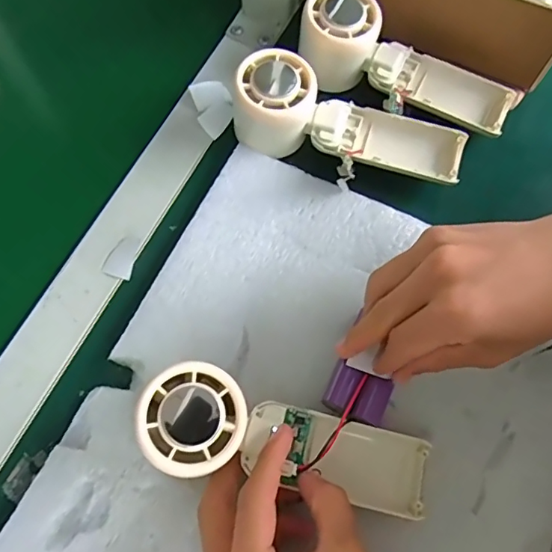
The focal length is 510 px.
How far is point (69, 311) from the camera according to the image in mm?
339

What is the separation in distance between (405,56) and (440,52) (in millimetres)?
41

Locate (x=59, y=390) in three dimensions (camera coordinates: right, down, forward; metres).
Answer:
(-0.137, 0.073, 0.325)

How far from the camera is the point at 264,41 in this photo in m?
0.417

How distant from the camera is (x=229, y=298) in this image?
1.102 feet

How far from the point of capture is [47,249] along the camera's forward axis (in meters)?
0.504

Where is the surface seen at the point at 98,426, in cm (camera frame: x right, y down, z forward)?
(-10.5, 8.9, 30.5)

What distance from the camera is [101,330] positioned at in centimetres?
33.9

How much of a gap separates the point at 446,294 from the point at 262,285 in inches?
5.36

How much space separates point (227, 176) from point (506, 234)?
0.629ft

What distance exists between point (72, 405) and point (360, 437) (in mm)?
177

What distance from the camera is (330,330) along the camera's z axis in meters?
0.331

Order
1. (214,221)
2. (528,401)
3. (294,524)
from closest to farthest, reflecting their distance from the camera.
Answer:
(294,524), (528,401), (214,221)

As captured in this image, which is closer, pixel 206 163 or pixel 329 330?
pixel 329 330

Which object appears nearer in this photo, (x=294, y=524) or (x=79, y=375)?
(x=294, y=524)

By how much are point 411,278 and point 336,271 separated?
9.6 cm

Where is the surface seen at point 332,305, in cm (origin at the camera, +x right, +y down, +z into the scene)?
(3.7, 1.9, 33.6)

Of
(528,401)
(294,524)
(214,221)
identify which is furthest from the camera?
(214,221)

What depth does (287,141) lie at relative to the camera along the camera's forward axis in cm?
37.7

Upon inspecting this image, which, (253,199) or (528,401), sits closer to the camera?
(528,401)

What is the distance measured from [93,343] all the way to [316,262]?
0.156 m

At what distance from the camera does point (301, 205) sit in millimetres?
360

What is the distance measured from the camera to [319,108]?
362 millimetres
